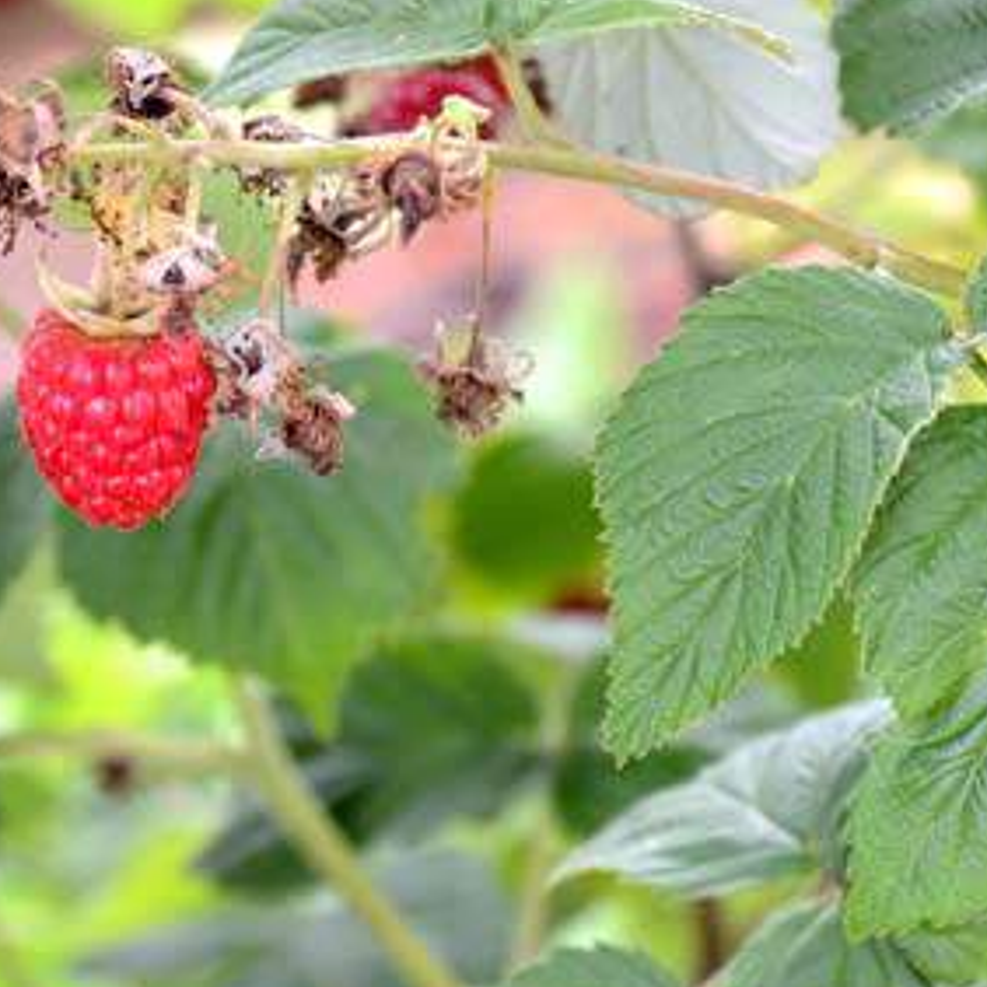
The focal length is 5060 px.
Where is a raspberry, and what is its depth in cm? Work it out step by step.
Pixel: (113, 418)
Edge pixels: (61, 316), (159, 516)
Size in the image = √((159 - 61)² + (516 - 316)²) = 223 px
Physical size ≈ 1.9 cm
Distance from the camera = focal length × physical size / size in the image = 5060 × 1.9 / 223 = 43.1 cm
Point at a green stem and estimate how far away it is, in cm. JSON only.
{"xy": [334, 852], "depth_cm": 59.6}
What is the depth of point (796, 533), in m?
0.430
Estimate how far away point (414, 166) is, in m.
0.432
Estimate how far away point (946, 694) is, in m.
0.431
